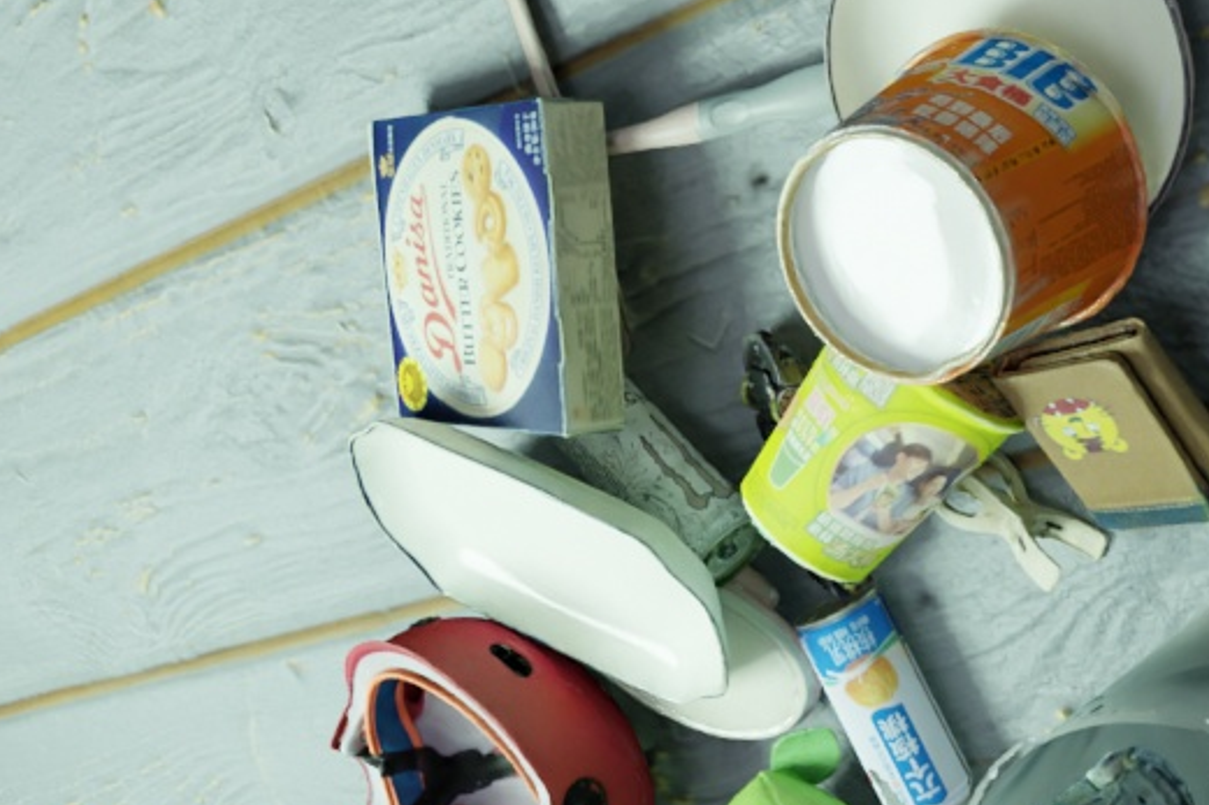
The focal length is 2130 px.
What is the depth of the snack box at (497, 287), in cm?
120.0
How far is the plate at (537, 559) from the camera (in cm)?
121.5
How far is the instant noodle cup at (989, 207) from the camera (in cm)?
96.9
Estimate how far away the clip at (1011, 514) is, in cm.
111.2
